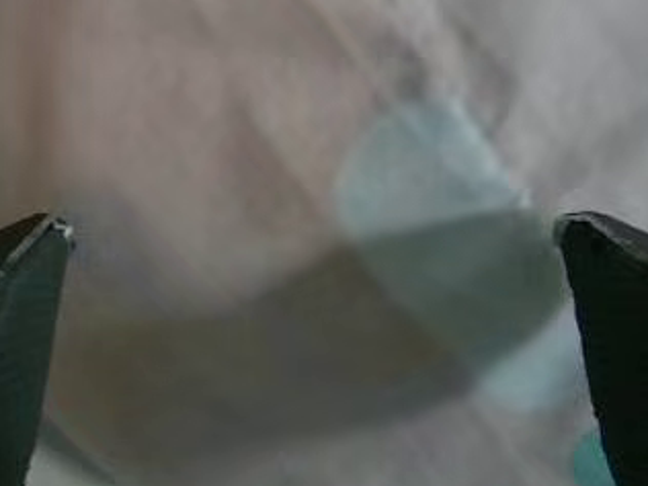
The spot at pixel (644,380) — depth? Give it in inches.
3.7 inches
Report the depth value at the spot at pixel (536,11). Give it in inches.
4.6 inches
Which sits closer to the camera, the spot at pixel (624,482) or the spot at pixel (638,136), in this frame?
the spot at pixel (624,482)
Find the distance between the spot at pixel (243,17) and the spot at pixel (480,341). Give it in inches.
2.1 inches
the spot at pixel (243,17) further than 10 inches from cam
no
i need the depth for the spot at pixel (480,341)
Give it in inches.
4.6 inches
